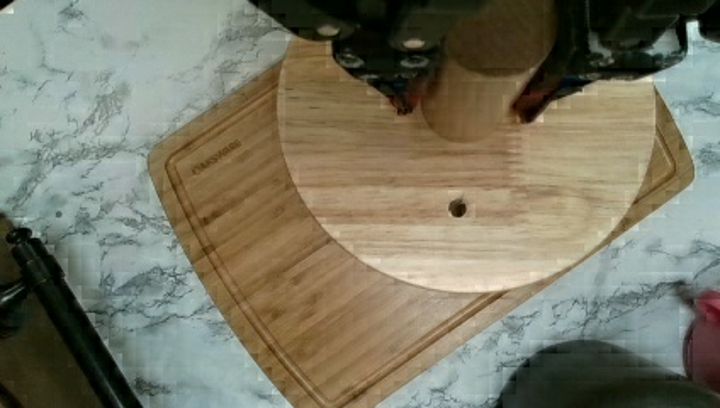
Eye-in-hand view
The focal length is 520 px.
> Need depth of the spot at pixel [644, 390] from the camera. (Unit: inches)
It's 13.0 inches away.
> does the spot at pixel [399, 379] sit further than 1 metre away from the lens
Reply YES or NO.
NO
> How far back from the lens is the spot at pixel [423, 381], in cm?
Depth: 46.3 centimetres.
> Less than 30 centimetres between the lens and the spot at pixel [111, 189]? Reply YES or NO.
NO
